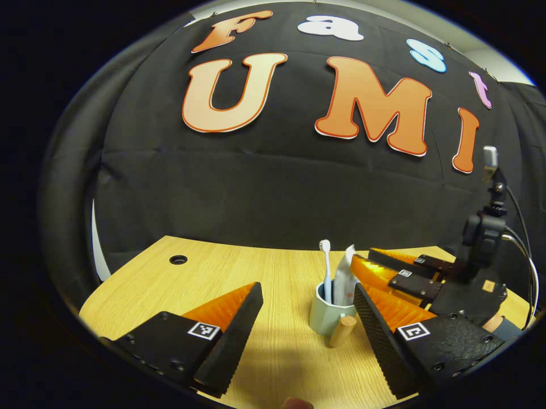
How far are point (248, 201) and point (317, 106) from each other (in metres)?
0.365

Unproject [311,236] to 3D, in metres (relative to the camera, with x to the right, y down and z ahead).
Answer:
(0.122, 0.118, 0.569)

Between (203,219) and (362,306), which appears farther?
(203,219)

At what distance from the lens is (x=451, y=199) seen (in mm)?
429

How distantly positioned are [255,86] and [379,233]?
66.9 centimetres

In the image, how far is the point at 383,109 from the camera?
39.6 centimetres

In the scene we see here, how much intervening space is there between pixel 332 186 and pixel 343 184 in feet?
0.110

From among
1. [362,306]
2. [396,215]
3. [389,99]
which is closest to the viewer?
[362,306]

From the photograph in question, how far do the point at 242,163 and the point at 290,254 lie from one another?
1.121 ft

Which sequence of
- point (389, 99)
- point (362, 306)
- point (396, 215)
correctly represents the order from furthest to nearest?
point (396, 215) > point (389, 99) > point (362, 306)

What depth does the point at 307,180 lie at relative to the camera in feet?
1.651

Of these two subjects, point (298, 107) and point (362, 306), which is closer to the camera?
point (362, 306)

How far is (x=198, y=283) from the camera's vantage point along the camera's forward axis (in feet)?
1.214

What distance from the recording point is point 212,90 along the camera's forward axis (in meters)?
0.412

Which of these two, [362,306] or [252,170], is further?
[252,170]

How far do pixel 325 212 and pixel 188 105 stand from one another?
0.571m

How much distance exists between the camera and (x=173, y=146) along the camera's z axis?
48.5 cm

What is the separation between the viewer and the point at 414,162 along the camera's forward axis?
44.6cm

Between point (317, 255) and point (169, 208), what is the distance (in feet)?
1.740

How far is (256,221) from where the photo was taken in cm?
56.2

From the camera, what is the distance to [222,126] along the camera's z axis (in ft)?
1.504

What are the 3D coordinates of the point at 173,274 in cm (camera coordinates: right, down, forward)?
(-26.6, 19.6, 38.8)

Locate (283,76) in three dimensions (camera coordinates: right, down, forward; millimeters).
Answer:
(6, -401, 388)
